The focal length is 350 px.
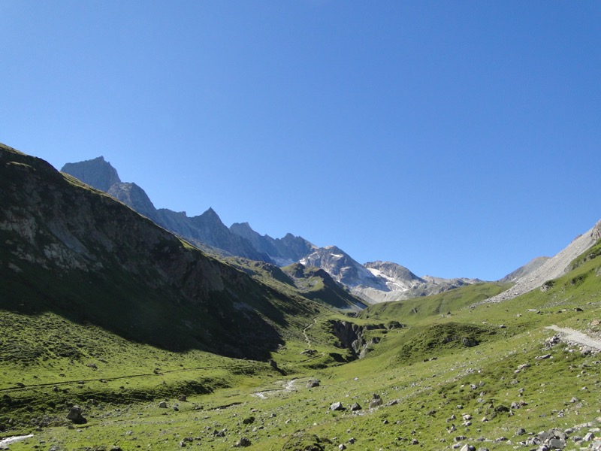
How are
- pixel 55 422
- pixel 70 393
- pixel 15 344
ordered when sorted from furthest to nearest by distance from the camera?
pixel 15 344 → pixel 70 393 → pixel 55 422

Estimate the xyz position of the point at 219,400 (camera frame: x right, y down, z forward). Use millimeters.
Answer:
(-18044, 39025, 78188)

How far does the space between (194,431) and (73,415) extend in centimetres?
2857

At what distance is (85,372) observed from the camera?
79375mm

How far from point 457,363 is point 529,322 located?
103ft

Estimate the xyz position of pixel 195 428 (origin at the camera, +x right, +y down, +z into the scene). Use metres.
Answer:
(-13.86, 26.78, 46.28)

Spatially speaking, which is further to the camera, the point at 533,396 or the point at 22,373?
the point at 22,373

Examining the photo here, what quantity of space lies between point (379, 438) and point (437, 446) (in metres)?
6.25

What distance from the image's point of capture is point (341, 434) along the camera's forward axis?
3044 cm

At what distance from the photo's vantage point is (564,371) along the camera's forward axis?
2948cm

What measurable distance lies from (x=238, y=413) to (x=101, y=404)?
32712mm

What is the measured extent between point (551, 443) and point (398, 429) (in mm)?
13459

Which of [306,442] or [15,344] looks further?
[15,344]

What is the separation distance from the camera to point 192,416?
5859 cm

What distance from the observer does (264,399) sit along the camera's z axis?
70.4 m

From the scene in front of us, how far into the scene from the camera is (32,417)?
5641cm

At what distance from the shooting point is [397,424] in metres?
29.5

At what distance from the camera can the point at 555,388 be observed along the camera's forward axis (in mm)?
26672

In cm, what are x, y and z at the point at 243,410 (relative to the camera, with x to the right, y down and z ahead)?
(-941, 3019, 5728)

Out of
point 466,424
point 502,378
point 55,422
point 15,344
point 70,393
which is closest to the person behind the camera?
point 466,424

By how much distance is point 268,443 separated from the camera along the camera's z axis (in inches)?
1277

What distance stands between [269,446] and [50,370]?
223 ft
